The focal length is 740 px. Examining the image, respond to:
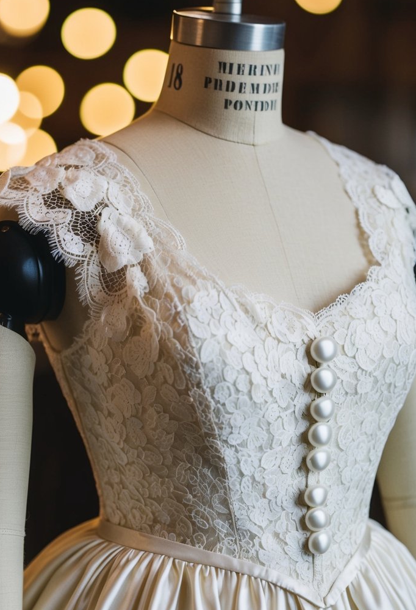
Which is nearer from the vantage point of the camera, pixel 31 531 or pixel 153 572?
pixel 153 572

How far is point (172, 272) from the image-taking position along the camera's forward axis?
84 centimetres

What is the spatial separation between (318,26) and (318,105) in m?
0.34

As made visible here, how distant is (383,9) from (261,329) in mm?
2775

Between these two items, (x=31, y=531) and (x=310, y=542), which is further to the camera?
(x=31, y=531)

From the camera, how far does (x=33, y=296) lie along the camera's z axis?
0.82 m

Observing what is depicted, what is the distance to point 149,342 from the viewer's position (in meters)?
0.82

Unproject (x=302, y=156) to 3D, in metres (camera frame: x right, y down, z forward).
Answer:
(0.14, -0.22, 1.08)

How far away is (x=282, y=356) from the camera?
84cm

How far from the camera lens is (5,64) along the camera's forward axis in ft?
10.6

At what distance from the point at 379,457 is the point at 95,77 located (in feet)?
9.89

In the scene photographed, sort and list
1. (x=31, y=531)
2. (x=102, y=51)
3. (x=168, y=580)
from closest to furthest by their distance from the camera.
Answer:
(x=168, y=580) → (x=31, y=531) → (x=102, y=51)

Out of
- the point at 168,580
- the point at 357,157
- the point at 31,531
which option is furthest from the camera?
the point at 31,531

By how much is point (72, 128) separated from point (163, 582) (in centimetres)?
309

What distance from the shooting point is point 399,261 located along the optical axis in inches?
39.7

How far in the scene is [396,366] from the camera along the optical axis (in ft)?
3.06

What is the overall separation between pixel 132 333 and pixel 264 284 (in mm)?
179

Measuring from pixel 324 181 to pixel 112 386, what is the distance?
44 centimetres

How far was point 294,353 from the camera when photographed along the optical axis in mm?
852

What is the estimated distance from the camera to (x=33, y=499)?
2510mm

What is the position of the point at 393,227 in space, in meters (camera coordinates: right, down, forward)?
(0.26, -0.11, 1.06)

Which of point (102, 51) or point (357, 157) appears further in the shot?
point (102, 51)

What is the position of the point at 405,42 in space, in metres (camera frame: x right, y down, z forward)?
(0.85, -1.13, 3.19)
